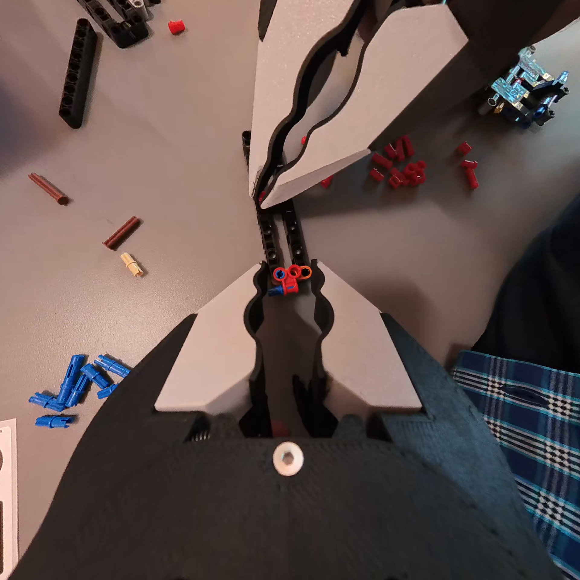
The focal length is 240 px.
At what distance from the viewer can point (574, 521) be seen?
90 mm

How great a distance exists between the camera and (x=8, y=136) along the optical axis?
14.5cm

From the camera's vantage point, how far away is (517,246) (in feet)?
0.600

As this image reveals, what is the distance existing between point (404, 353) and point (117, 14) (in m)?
0.273

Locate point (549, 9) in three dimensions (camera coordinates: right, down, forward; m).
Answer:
(0.075, -0.081, 0.070)

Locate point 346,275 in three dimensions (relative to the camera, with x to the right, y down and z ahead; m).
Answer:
(0.037, -0.010, 0.162)

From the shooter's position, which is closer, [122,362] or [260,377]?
[260,377]

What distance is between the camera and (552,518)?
9.4cm

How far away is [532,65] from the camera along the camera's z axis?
0.198 meters

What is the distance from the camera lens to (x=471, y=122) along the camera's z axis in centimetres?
19.3

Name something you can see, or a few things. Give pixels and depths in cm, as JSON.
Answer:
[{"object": "grey counter", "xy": [175, 175], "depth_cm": 15.6}]

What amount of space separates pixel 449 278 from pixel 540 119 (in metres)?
0.149

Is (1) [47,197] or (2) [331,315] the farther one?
(1) [47,197]

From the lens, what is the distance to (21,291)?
134mm

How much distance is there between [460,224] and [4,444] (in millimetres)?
303

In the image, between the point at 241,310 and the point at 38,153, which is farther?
the point at 38,153

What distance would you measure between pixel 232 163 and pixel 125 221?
0.251 ft

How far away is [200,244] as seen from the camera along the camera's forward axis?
0.152 metres
